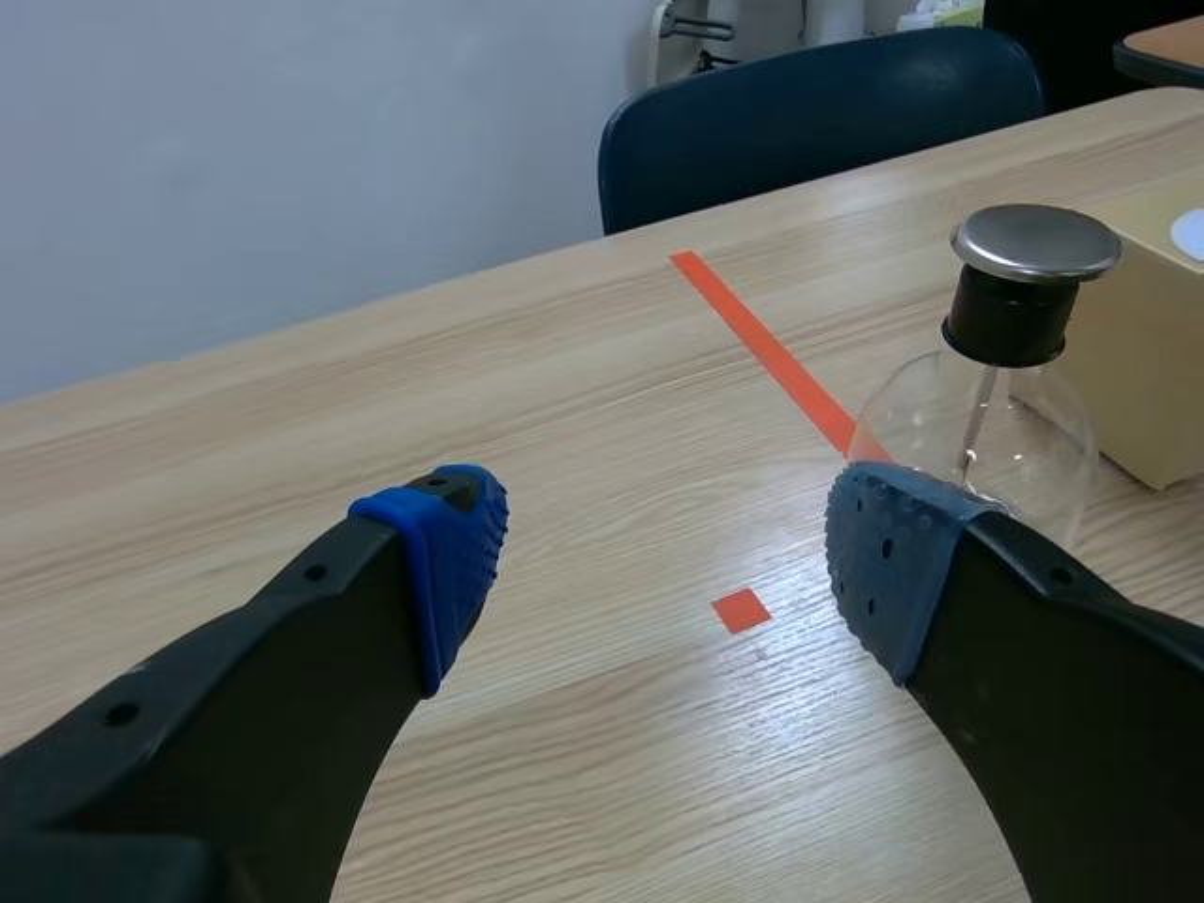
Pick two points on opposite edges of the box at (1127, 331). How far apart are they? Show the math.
True size ≈ 12.6 cm
Edge pixels: (1127, 196), (1127, 469)
Size in the image = 469 - 196 = 273 px
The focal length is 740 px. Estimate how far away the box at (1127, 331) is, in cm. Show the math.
Distance = focal length · true size / size in the image = 740 · 12.6 / 273 = 34.2 cm
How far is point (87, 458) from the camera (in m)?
0.493
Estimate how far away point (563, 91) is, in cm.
158.4
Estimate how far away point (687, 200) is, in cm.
65.9
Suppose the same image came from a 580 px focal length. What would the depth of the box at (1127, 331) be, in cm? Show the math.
Distance = focal length · true size / size in the image = 580 · 12.6 / 273 = 26.8 cm
